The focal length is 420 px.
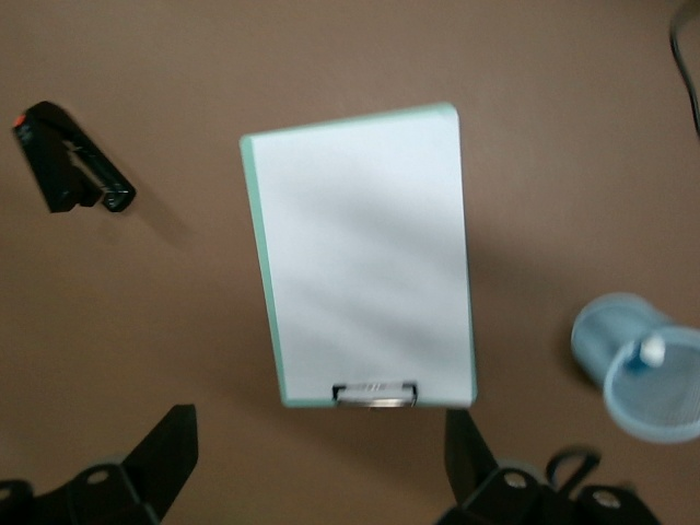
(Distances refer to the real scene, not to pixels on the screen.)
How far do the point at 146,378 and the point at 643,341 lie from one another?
0.534 meters

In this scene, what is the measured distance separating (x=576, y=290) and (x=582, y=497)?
36.0cm

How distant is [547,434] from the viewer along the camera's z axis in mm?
450

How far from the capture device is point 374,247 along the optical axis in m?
0.442

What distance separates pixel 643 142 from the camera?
379mm

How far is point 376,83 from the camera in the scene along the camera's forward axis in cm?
41.1

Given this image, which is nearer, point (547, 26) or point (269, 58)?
point (547, 26)

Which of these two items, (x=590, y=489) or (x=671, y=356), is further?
(x=671, y=356)

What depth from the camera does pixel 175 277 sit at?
19.49 inches

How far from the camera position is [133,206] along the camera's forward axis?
0.487 meters

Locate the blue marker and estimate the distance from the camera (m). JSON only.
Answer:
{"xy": [653, 350], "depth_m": 0.304}

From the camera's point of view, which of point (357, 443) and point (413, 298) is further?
point (357, 443)

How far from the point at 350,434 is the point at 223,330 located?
192 millimetres

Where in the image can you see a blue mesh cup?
(640,366)

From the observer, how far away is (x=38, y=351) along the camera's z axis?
555 millimetres

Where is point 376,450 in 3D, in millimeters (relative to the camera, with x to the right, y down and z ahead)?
(28, 216, 491)

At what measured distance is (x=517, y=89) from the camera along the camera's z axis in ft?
1.278

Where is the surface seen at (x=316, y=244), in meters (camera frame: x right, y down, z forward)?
(-0.038, -0.021, 0.454)

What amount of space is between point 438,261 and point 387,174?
0.102m
